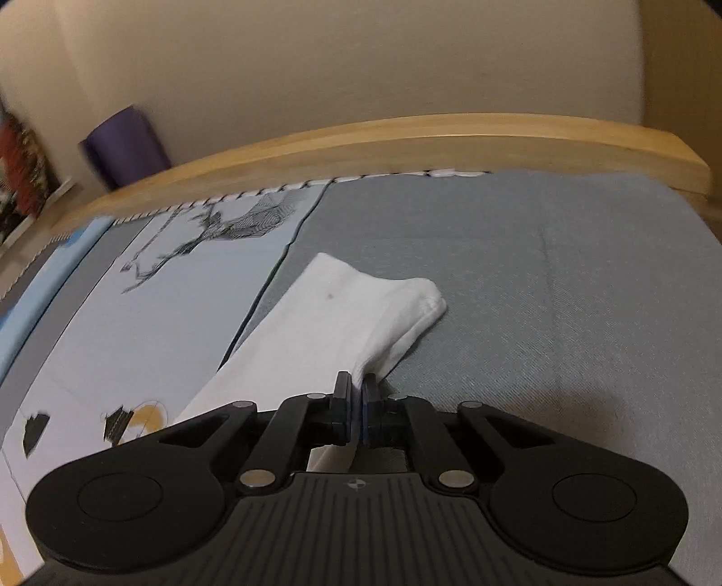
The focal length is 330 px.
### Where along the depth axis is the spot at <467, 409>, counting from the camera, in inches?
3.4 inches.

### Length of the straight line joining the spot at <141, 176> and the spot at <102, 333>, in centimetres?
79.0 centimetres.

